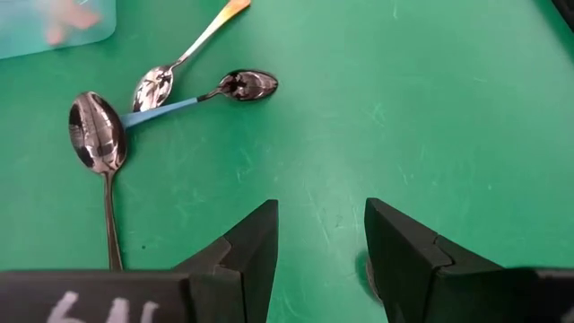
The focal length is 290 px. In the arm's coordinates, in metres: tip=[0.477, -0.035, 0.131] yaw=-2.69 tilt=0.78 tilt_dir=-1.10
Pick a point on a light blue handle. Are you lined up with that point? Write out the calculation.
Light blue handle: pixel (161, 109)
Going straight down, the gripper lands at: (306, 254)
Gap right in the picture ≈ -0.128 m
Gap up in the picture ≈ 0.122 m
Picture right, in the arm's axes = (cos(yaw), sin(yaw)) = (cos(-2.69), sin(-2.69)) = (-0.900, -0.436)
Picture up, in the arm's axes = (-sin(yaw), cos(yaw)) = (0.436, -0.900)
Move = gap right × picture right + gap up × picture up = -0.128 × (-0.900, -0.436) + 0.122 × (0.436, -0.900) = (0.168, -0.054) m
Goal = tip + move = (0.477, -0.035) + (0.168, -0.054) = (0.645, -0.089) m
Length of the move = √(0.168² + (-0.054)²) = 0.176 m
Lined up (within 0.02 m)? 0.176 ≥ 0.02, so no
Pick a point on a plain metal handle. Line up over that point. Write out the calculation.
Plain metal handle: pixel (110, 211)
Going straight down, the gripper lands at: (306, 254)
Gap right in the picture ≈ -0.158 m
Gap up in the picture ≈ 0.031 m
Picture right, in the arm's axes = (cos(yaw), sin(yaw)) = (cos(-2.69), sin(-2.69)) = (-0.900, -0.436)
Picture up, in the arm's axes = (-sin(yaw), cos(yaw)) = (0.436, -0.900)
Move = gap right × picture right + gap up × picture up = -0.158 × (-0.900, -0.436) + 0.031 × (0.436, -0.900) = (0.156, 0.041) m
Goal = tip + move = (0.477, -0.035) + (0.156, 0.041) = (0.633, 0.006) m
Length of the move = √(0.156² + 0.041²) = 0.161 m
Already lined up (within 0.02 m)? 0.161 ≥ 0.02, so no
